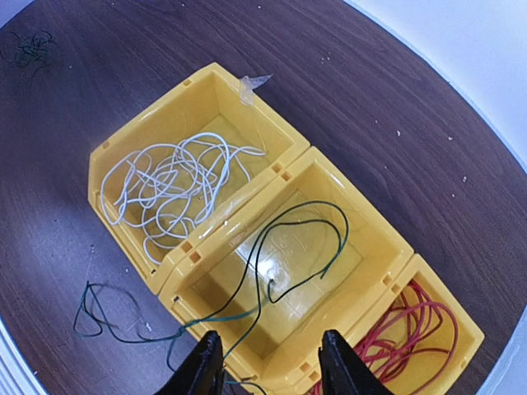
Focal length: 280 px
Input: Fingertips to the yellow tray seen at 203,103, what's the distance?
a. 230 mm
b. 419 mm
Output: a. 230 mm
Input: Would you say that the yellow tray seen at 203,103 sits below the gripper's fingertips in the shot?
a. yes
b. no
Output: b. no
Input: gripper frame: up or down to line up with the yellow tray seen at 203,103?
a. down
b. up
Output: b. up
